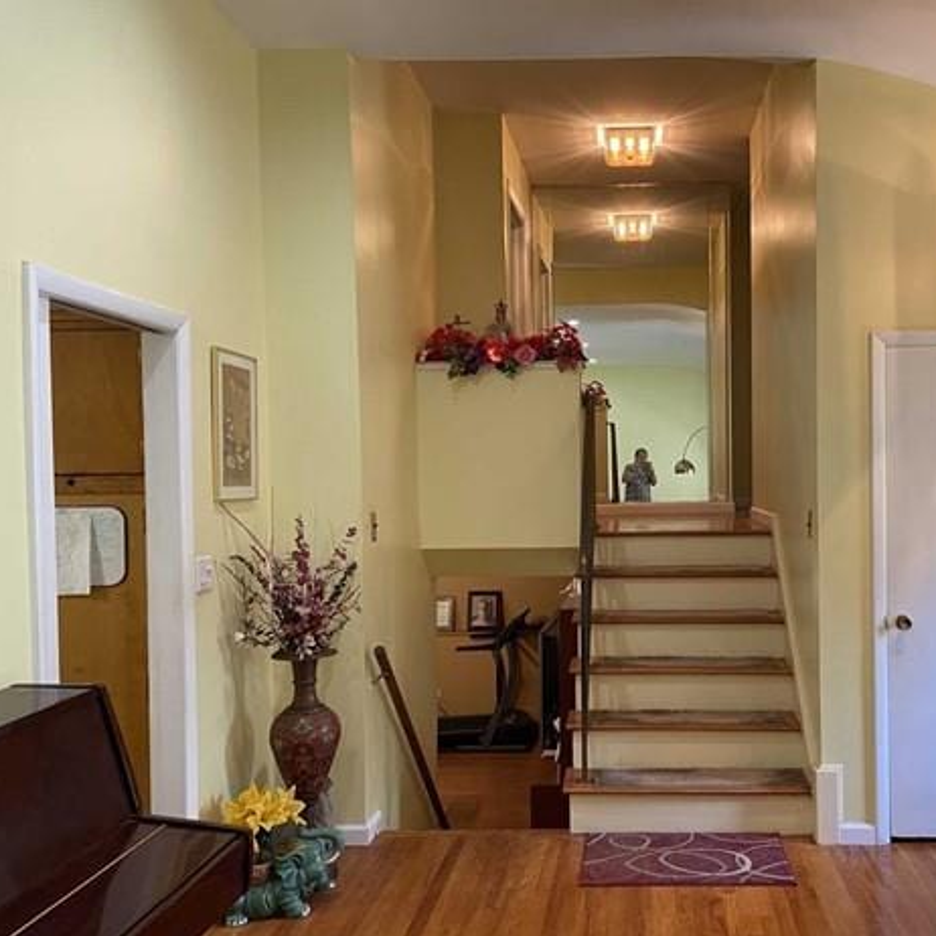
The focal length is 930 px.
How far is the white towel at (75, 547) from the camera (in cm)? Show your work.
Edges: (74, 508), (73, 596)
Actual size ≈ 29.4 cm
Size in pixels = √((74 − 73)² + (596 − 508)²) = 88 px
Depth = focal length × actual size ÷ size in pixels = 930 × 29.4 ÷ 88 = 310.7 cm
